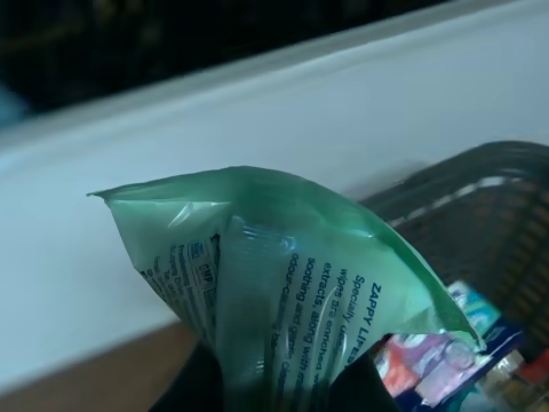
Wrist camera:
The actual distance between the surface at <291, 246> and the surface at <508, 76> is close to 68.8 cm.
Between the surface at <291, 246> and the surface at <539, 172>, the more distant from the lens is the surface at <539, 172>.
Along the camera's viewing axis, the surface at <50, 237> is 44.2 cm out.
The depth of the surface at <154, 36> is 47.5 cm.
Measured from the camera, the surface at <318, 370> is 6.5 cm away.
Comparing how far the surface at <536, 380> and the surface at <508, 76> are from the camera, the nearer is the surface at <536, 380>.
